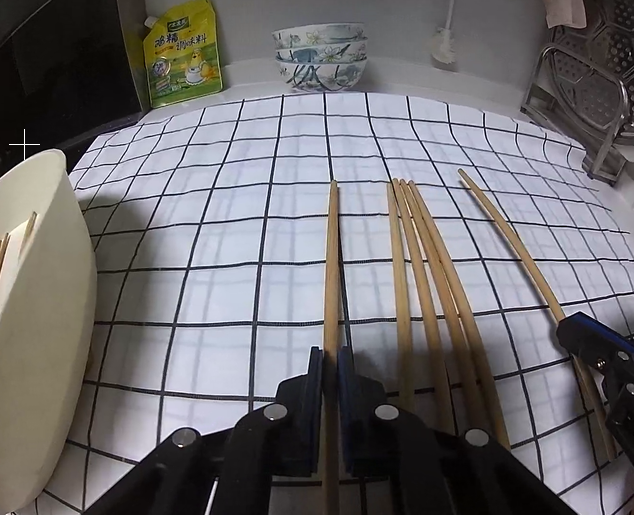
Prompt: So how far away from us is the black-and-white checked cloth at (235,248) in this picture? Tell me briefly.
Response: Maybe 17.7 cm.

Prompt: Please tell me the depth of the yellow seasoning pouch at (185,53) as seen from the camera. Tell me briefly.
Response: Maybe 34.0 cm.

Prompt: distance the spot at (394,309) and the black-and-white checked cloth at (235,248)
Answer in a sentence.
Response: My estimate is 10.1 cm.

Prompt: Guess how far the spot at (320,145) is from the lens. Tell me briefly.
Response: Roughly 25.5 cm.

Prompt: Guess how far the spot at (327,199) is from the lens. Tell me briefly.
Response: Depth: 20.6 cm.

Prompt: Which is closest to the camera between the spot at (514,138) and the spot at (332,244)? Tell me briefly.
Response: The spot at (332,244), I think.

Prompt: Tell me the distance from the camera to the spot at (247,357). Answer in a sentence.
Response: The spot at (247,357) sits about 13.2 cm away.

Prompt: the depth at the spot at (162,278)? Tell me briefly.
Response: Depth: 16.4 cm.

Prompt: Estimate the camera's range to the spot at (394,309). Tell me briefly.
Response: 14.8 cm or so.

